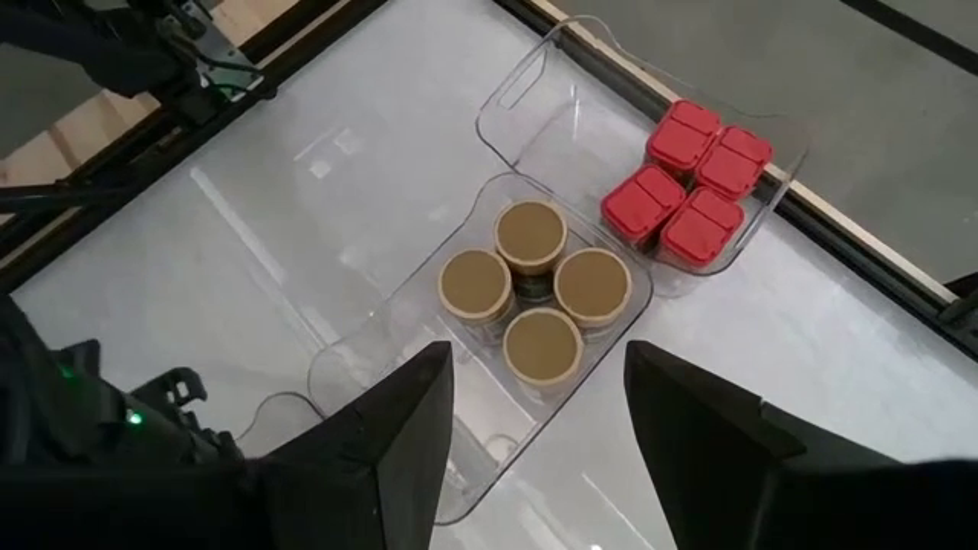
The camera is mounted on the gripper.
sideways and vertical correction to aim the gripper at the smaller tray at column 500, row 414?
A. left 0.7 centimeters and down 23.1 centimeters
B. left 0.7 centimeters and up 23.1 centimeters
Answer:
A
